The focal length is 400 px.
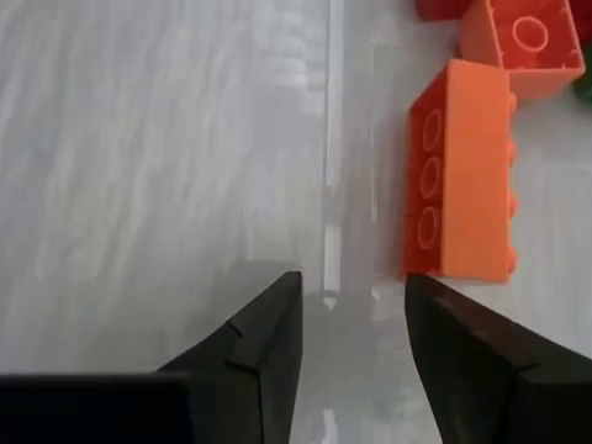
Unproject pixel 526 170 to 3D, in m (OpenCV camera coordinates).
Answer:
(0.089, -0.020, 0.153)

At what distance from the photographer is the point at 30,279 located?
0.124 metres

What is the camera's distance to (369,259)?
0.138 m

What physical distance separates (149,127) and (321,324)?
3.42 inches

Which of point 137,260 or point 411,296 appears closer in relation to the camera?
point 411,296

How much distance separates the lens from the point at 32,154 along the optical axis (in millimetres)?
131

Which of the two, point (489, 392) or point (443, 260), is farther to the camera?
point (443, 260)

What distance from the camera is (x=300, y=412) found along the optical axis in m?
0.126

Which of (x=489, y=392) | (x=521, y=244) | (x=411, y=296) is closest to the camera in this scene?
(x=489, y=392)

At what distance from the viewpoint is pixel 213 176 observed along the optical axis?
13.7 centimetres

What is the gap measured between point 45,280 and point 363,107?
12.0 cm

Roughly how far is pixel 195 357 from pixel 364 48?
13.1 centimetres

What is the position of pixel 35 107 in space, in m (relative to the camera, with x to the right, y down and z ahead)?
(-0.084, -0.037, 0.134)

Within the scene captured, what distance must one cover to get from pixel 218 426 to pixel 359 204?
0.105 meters

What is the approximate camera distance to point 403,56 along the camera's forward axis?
155 millimetres

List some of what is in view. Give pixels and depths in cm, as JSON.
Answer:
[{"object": "long orange block", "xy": [460, 185], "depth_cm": 11.3}]

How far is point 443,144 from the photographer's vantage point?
11.9cm

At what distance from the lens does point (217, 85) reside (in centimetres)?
14.3
